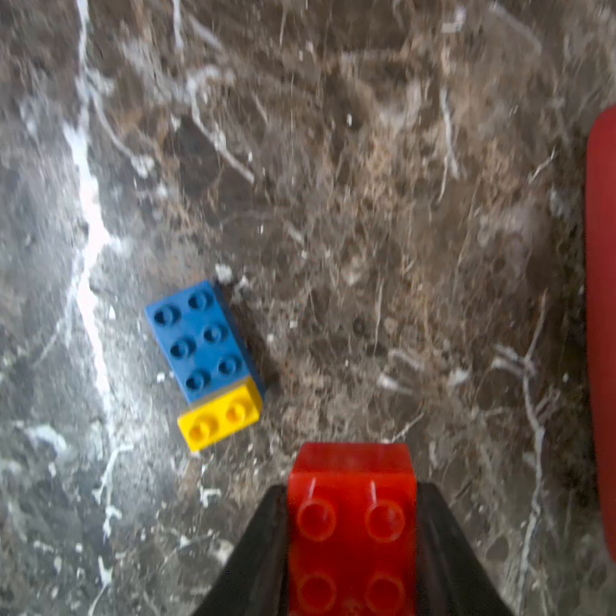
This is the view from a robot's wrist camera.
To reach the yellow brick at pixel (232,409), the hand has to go left.
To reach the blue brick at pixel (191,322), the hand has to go left.
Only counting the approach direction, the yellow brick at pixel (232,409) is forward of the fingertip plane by 54 mm.
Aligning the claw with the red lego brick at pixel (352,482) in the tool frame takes 1 mm left and 15 mm up.
